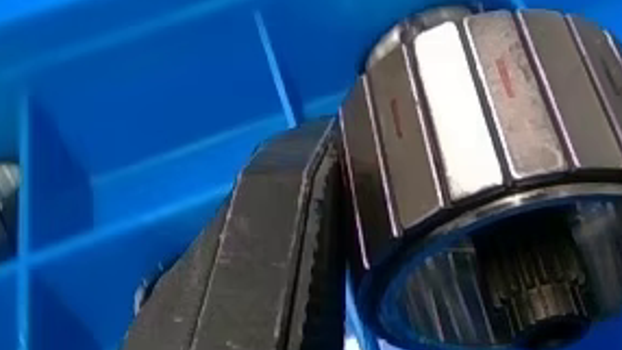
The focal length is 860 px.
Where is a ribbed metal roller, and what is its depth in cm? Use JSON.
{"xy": [520, 201], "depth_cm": 7.3}
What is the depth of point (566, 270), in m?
0.078
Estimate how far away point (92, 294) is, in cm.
16.1
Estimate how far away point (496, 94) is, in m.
0.081
